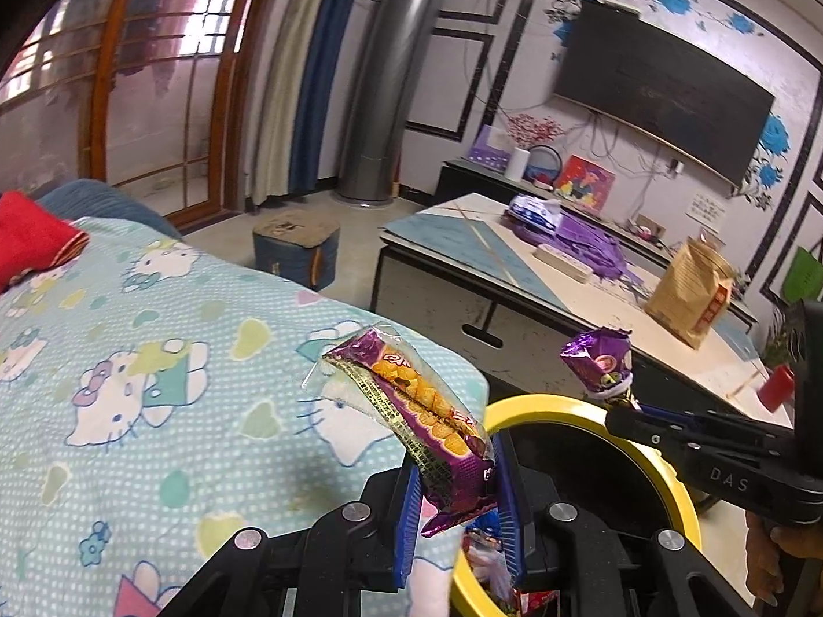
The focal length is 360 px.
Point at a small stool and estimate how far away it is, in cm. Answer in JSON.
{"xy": [296, 245], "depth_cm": 105.3}
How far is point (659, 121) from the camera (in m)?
1.409
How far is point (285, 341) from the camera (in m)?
0.233
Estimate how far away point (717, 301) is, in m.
0.696
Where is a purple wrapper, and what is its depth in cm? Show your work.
Pixel: (598, 357)
Edge pixels: (595, 329), (597, 393)
Size in the image = √((597 - 595)² + (393 - 329)²) = 64 px
Real size ≈ 3.7 cm
Depth = focal length · real size / size in the image = 360 · 3.7 / 64 = 20.8 cm
